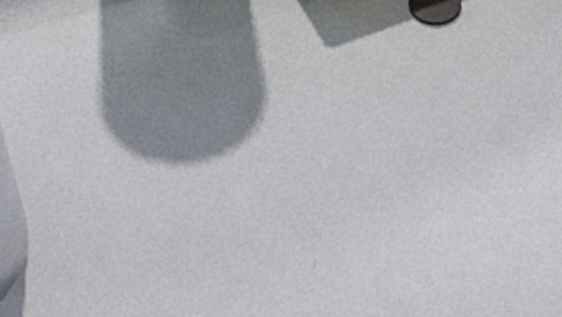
<question>I'd like to know the distance between pixel x=337, y=298 and the coin seen at x=434, y=5. Report lengths in m. A rough figure will do.</question>
<answer>0.13 m</answer>
<question>Tell me the distance from the viewpoint to pixel x=267, y=199. Report lengths in m. A rough figure will do.</question>
<answer>0.55 m</answer>
<question>Pixel x=301, y=297 to pixel x=267, y=199, how far, in m? A rough figure will do.</question>
<answer>0.04 m</answer>
<question>Camera distance of the coin seen at x=434, y=5, in m? A rough figure will do.</question>
<answer>0.60 m</answer>
<question>Need depth of pixel x=337, y=298 from the camera. Report lengths in m. A rough figure will do.</question>
<answer>0.53 m</answer>
<question>From this vantage point, how far off is pixel x=301, y=297, in m? A rough figure will do.</question>
<answer>0.53 m</answer>
